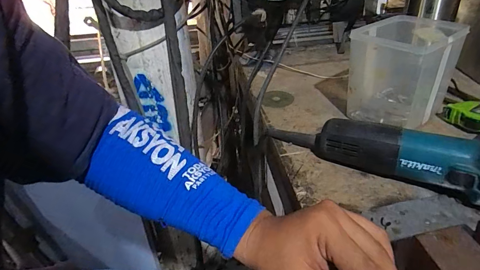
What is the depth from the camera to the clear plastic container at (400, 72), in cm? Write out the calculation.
Edges: (350, 33), (468, 33)
Real span across the view ≈ 20.3 cm
Span in the image = 468 - 350 = 118 px
Focal length ≈ 290 px
Depth = focal length × real span / span in the image = 290 × 20.3 / 118 = 49.9 cm
